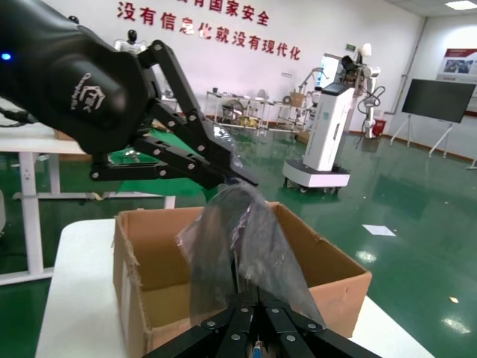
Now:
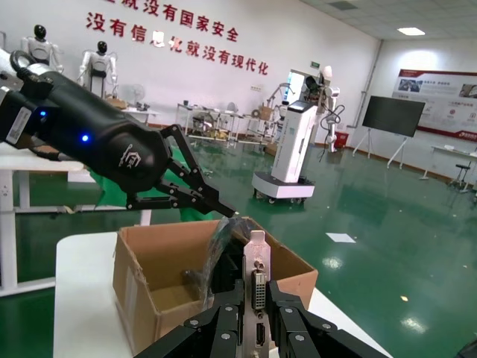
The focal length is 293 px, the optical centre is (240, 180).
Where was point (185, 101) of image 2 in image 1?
[215, 88]
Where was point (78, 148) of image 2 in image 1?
[3, 76]
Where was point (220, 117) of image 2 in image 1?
[250, 104]
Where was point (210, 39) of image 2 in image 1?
[240, 24]
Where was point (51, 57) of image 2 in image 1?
hidden
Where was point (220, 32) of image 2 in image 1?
[250, 16]
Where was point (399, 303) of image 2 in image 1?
[446, 305]
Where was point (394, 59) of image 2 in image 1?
[440, 38]
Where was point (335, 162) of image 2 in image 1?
[371, 151]
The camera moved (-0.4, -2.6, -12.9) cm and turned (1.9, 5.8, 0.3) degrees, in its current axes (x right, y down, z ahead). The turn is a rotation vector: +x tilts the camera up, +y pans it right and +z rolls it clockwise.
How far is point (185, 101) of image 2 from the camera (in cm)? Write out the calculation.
In image 1: (215, 88)
Lens distortion: small
Corrected for the turn = (215, 88) rotated by (-1.9, -5.8, -0.3) degrees = (185, 98)
Shift in y = 98 - 101 = -3 px, too small to triangulate
Estimated depth ≈ 677.1 cm
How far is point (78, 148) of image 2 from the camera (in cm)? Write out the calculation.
In image 1: (3, 76)
Lens distortion: small
Corrected for the turn = (3, 76) rotated by (-1.9, -5.8, -0.3) degrees = (-48, 79)
Shift in x = -48 - 78 = -126 px
Pixels from centre = -48 - 240 = -288 px
Depth = (focal length * move right - pixels from centre * move ahead) / shift = (293 * (-0.4) - (-288) * (-12.9)) / (-126) = (-117.2 - 3715.2) / (-126) = -3832.4 / (-126) = 30.4 cm
